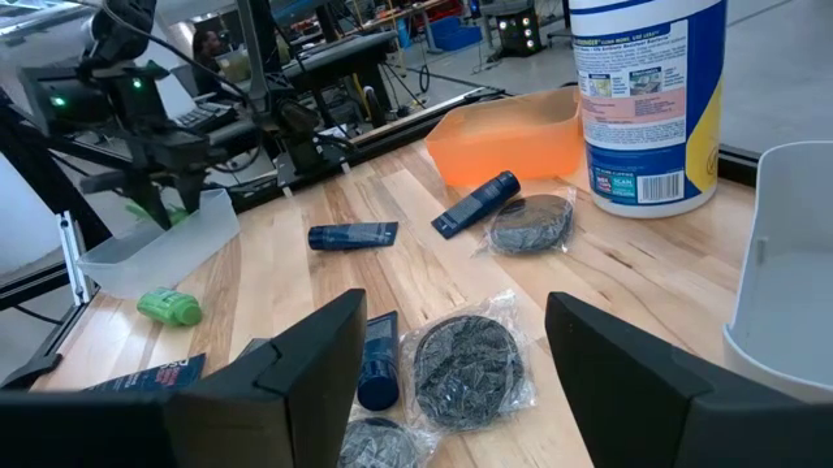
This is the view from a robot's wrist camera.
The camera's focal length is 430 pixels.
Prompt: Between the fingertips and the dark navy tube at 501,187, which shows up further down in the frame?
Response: the fingertips

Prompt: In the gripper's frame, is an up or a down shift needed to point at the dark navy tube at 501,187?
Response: down

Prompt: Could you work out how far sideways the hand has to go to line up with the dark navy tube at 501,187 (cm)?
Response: 8.1 cm right

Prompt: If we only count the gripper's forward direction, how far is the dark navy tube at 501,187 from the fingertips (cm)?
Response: 35.8 cm

